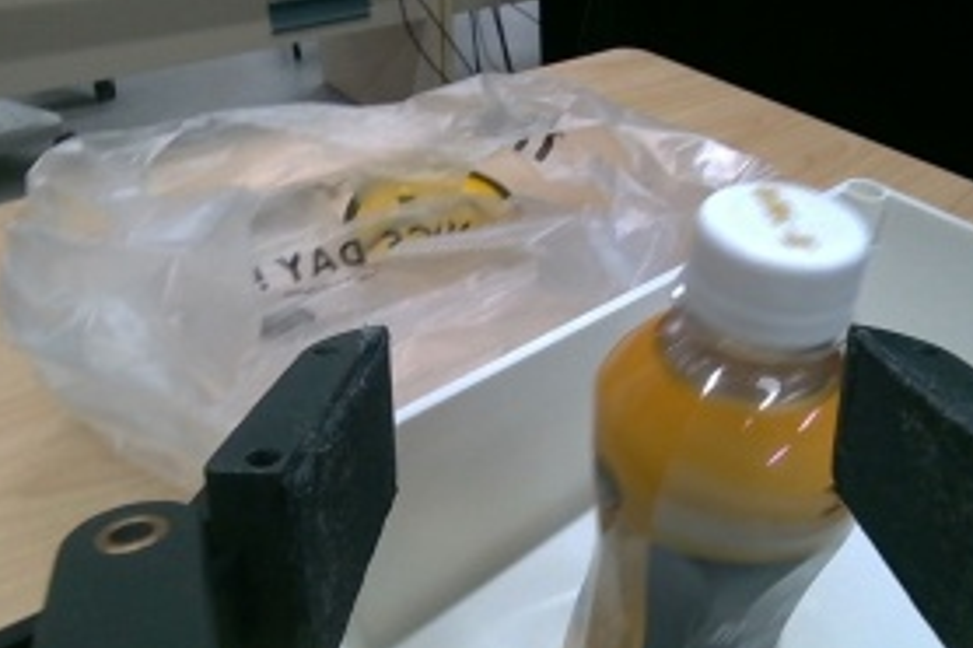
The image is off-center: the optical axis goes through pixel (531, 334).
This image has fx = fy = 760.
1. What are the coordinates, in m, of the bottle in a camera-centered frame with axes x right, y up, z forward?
(0.034, -0.033, 0.135)
